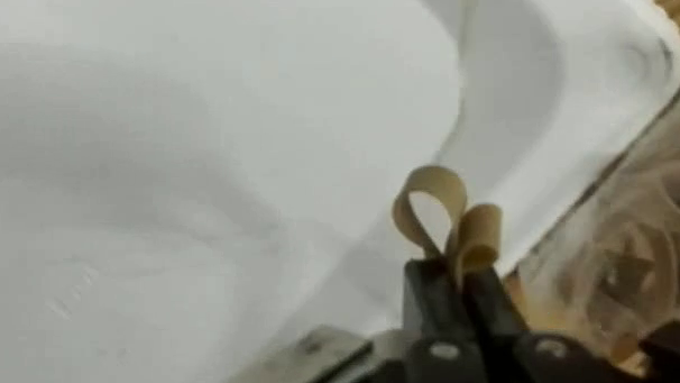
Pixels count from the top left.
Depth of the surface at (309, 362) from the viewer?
About 11.9 cm
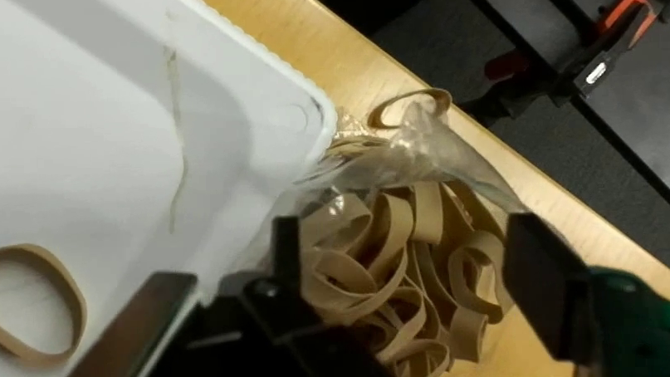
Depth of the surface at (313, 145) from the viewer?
About 24.8 cm
